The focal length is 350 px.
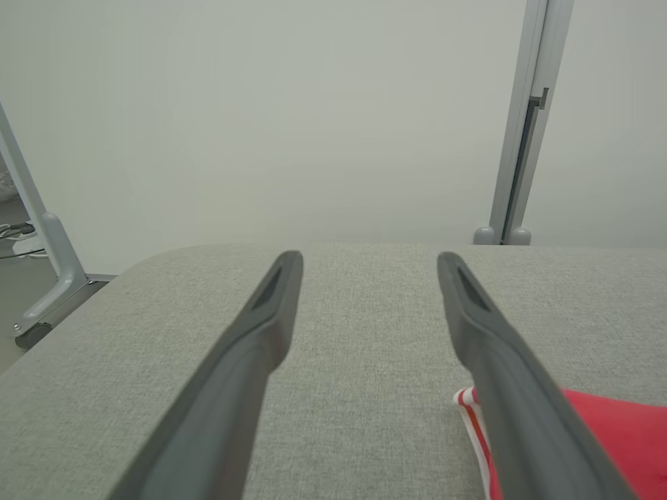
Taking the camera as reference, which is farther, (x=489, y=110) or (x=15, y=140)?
(x=15, y=140)

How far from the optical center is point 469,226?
687 millimetres

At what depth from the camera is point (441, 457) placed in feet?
0.63

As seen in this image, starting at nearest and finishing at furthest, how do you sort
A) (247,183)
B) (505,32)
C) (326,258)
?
(326,258) → (505,32) → (247,183)

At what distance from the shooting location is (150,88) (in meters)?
0.67

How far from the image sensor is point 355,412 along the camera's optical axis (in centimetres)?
22.3

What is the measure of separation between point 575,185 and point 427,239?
29.7cm

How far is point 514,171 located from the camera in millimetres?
615

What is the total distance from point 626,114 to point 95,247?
3.769 ft

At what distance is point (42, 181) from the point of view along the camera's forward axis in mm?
830

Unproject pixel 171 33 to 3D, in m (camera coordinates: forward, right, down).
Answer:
(0.609, -0.272, -0.366)

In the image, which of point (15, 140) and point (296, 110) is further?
point (15, 140)

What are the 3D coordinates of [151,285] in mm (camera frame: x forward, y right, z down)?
(393, -189, 37)

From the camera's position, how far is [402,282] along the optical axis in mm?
338

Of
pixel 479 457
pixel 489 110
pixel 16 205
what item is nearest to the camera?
pixel 479 457

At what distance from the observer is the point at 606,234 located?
632 mm

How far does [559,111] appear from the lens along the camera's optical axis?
541 millimetres

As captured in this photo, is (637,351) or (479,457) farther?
(637,351)

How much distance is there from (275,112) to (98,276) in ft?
2.17

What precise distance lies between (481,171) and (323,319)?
47.4 cm

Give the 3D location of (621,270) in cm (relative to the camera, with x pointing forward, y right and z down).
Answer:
(32.4, 29.5, 2.2)

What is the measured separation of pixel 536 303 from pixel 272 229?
58.7 cm

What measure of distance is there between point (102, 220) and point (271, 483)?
84.5cm
